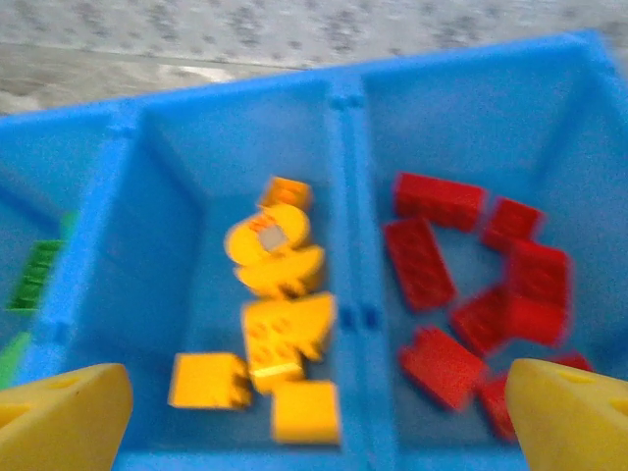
Q: The blue bin near (522, 120) would fall on which page of a book spread, left or right, if the image is printed mirrored?
A: left
Q: After spinning the image a full circle, would the red lego near (449, 203) lie left or right of centre?
A: right
Q: Which half of the picture would contain the red lego near (449, 203), right or left, after a flip that keeps the top and bottom edges where they are?
A: left
